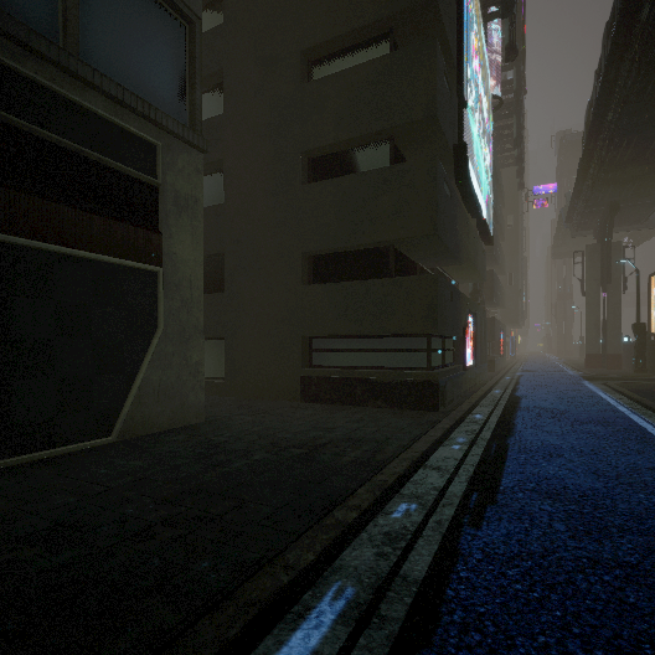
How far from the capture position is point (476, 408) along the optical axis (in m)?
11.0

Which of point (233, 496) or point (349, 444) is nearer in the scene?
point (233, 496)

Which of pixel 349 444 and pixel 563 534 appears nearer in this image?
pixel 563 534

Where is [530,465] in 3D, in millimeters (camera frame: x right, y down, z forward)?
(2889, 1986, 5603)

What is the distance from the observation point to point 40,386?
5912mm

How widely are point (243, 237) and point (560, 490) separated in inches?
440

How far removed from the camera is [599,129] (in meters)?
19.3

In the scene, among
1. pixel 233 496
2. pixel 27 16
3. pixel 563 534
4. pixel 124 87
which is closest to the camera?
pixel 563 534

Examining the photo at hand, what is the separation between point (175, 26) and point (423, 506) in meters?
10.5

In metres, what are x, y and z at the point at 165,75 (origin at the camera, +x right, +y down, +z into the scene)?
(-3.39, -5.24, 8.55)

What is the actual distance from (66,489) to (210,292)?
1049 cm

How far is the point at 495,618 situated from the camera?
95.0 inches

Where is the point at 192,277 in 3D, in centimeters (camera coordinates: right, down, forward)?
(-294, -107, 867)

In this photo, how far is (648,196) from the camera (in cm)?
2573

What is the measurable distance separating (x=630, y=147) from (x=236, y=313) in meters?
20.1

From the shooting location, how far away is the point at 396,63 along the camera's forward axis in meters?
10.9

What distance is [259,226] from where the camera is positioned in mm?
12789

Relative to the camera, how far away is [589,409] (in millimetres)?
10525

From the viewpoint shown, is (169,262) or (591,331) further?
(591,331)

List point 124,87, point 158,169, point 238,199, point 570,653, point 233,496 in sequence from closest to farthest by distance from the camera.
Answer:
1. point 570,653
2. point 233,496
3. point 124,87
4. point 158,169
5. point 238,199

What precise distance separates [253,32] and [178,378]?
11.6m

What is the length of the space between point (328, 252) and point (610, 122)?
15140mm

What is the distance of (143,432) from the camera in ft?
24.2
